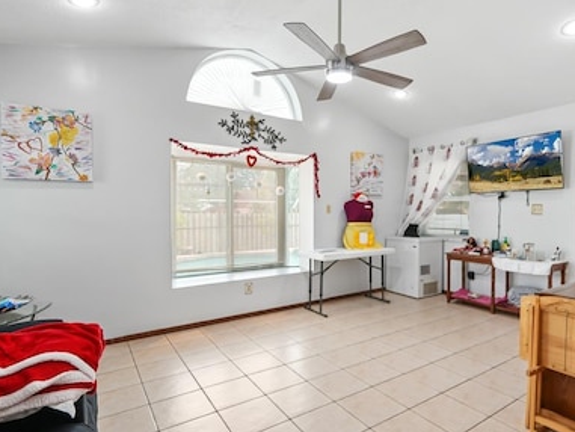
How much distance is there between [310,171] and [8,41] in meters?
3.13

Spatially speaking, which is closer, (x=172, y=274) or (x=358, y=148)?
(x=172, y=274)

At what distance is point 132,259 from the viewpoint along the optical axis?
3614 mm

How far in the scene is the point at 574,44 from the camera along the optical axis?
2908 mm

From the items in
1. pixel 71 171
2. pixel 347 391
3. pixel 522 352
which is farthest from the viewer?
pixel 71 171

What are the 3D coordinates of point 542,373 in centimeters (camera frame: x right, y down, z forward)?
(151, 93, 200)

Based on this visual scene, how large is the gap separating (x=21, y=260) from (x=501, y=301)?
5036mm

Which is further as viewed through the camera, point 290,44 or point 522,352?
point 290,44

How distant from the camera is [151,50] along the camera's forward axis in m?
3.68

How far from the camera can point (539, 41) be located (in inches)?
116

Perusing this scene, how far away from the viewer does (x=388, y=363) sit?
2.92 meters

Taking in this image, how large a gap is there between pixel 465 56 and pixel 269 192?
2.76 metres

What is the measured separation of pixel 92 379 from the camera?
1135 millimetres

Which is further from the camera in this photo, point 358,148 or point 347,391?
point 358,148

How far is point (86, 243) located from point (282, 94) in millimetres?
2789

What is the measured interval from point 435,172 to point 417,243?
108cm

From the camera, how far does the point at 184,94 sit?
3.84 metres

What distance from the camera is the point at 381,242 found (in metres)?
5.29

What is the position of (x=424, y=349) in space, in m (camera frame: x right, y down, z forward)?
(1.26, 1.21, 3.16)

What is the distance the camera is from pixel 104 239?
3501 millimetres

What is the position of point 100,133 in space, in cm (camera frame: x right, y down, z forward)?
(-171, -76, 347)

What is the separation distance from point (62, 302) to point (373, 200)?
395 centimetres

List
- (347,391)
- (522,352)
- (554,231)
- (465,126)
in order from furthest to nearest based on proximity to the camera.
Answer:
(465,126), (554,231), (347,391), (522,352)
